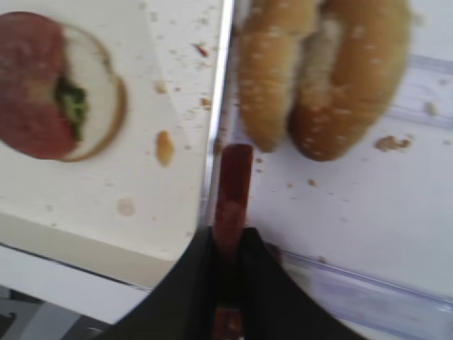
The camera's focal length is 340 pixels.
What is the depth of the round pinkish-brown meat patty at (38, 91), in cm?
20.1
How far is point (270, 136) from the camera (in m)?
0.14
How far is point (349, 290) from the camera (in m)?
0.22
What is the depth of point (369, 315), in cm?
22.4
